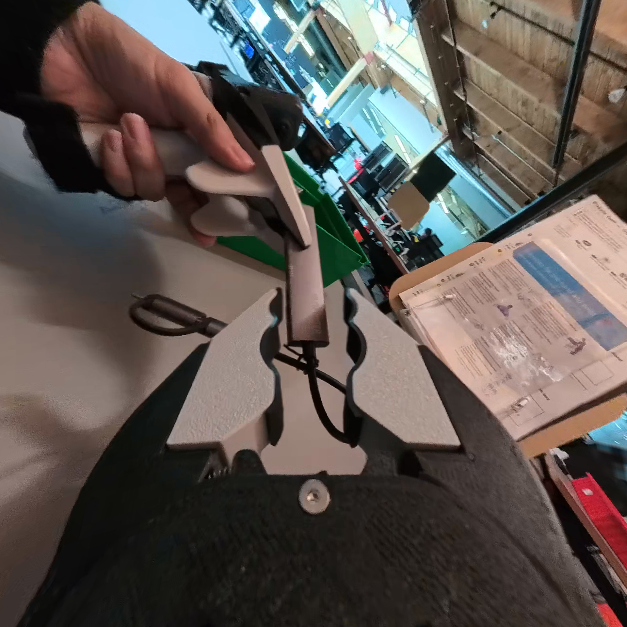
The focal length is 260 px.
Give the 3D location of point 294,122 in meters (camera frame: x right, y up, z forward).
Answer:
(-0.018, 0.177, 0.244)

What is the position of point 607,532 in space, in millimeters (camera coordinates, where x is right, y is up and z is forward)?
(1320, -984, 1182)

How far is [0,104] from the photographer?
0.482ft

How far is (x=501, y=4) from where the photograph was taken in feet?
11.855

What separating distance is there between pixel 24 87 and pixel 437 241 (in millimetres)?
3320

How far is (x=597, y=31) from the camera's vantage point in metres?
2.505

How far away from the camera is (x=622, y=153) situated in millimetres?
661

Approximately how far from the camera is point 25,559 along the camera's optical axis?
110mm

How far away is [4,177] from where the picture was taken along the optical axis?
19.0 cm

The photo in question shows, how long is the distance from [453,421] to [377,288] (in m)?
3.981

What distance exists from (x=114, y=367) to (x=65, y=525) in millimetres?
84

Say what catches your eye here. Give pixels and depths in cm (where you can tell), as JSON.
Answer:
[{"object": "printed sheet", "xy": [525, 322], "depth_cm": 44.1}, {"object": "green bin", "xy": [325, 244]}]

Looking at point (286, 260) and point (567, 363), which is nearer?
point (286, 260)

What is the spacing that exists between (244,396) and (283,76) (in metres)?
4.833

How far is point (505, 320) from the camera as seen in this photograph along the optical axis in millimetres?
448

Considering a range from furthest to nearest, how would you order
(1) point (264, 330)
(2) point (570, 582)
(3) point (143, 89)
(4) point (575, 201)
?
(4) point (575, 201) → (3) point (143, 89) → (1) point (264, 330) → (2) point (570, 582)

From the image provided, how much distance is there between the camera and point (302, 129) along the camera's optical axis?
4344 millimetres

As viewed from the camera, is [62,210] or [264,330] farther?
[62,210]
